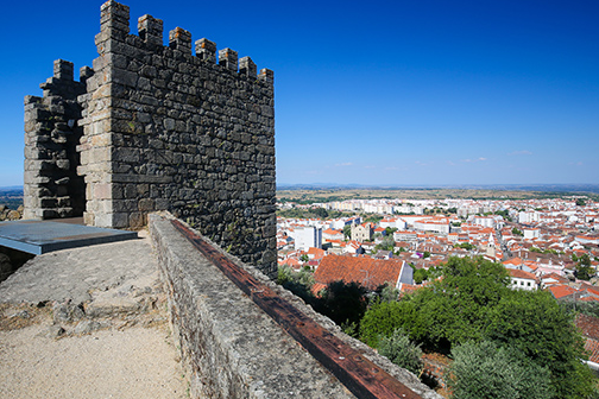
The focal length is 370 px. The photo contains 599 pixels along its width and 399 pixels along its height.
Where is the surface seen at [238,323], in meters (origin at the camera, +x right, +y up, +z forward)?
(-0.29, -0.59, 1.78)

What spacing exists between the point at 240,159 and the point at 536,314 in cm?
1667

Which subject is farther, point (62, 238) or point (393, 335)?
point (393, 335)

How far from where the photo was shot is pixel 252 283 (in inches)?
95.7

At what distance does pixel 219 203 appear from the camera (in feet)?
23.4

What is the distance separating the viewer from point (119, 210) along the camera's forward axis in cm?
564

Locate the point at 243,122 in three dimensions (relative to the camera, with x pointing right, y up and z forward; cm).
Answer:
(-115, 156, 754)

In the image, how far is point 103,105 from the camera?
18.1ft

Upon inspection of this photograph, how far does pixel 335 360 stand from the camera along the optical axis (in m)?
1.36

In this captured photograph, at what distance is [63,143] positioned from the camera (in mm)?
7249

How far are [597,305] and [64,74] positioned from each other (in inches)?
1564

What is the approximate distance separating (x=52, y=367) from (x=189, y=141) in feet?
14.7

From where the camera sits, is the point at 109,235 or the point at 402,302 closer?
the point at 109,235

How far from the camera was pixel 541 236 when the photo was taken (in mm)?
76512

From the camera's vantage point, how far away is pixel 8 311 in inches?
132

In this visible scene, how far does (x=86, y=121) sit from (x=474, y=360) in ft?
43.7

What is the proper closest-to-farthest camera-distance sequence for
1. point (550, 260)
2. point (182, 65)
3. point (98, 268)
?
point (98, 268)
point (182, 65)
point (550, 260)

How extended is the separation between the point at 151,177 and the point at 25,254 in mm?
2757

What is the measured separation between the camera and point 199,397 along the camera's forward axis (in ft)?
6.91

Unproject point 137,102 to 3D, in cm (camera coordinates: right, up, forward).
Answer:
(-252, 150, 574)

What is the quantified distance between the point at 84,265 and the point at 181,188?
7.78 ft

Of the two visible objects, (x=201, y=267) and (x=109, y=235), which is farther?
(x=109, y=235)

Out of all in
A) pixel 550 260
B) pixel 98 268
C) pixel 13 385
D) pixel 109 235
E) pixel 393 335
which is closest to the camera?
pixel 13 385
